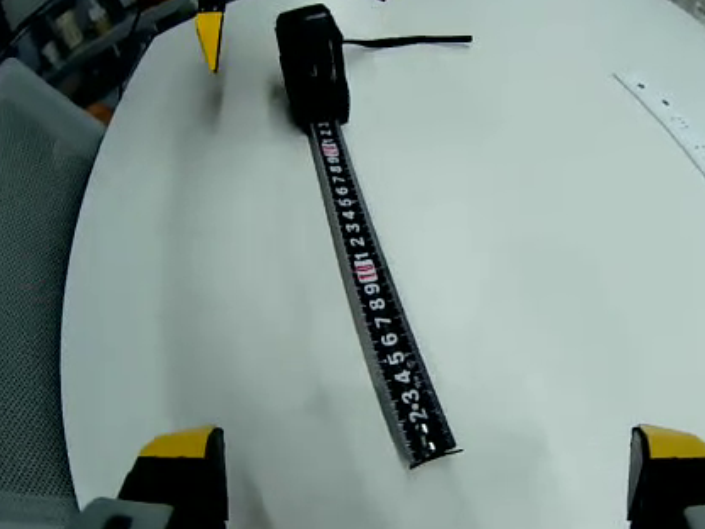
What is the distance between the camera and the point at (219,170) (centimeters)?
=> 26.7 cm
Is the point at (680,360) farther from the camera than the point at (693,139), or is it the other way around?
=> the point at (693,139)
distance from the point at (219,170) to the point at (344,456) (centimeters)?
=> 22.3 cm
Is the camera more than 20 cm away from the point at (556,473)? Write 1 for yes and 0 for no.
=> 0
